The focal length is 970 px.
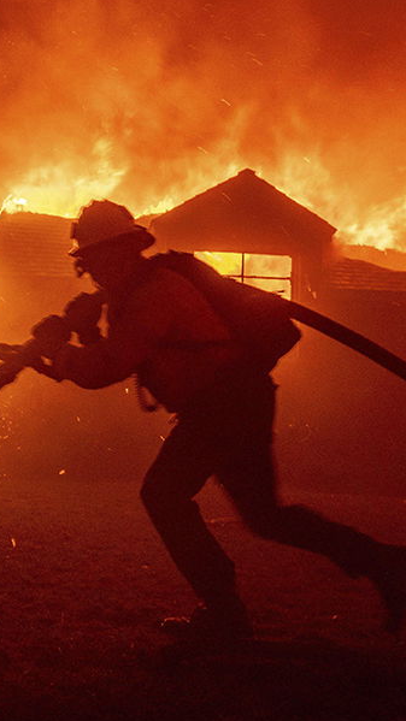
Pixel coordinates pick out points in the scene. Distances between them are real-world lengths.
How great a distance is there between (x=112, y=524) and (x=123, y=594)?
9.49 feet

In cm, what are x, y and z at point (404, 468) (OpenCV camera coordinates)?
(288, 155, 1409)

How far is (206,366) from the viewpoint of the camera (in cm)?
372

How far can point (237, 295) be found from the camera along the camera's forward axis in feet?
12.4

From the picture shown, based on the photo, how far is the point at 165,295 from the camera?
143 inches

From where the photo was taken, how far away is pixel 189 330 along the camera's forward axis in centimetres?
364

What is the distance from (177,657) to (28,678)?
0.55m

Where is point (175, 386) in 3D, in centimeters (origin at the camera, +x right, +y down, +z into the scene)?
(-11, 10, 374)

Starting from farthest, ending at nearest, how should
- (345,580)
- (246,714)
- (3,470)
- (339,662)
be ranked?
1. (3,470)
2. (345,580)
3. (339,662)
4. (246,714)

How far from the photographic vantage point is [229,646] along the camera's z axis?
12.6 feet

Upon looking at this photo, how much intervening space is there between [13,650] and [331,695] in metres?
1.29

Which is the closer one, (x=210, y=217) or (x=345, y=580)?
(x=345, y=580)

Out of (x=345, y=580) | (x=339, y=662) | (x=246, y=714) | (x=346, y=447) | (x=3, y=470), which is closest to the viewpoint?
(x=246, y=714)

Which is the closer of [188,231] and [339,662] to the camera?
[339,662]

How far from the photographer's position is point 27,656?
375cm

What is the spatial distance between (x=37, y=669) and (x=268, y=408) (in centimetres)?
131

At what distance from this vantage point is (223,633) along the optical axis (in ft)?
12.8

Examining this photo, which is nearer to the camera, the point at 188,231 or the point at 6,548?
the point at 6,548

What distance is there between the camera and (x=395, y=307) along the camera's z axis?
50.6 ft

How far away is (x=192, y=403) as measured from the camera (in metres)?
3.80

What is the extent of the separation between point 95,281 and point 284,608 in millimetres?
1913

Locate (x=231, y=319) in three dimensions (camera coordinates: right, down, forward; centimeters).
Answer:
(11, -16, 378)

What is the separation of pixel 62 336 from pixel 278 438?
9968 millimetres
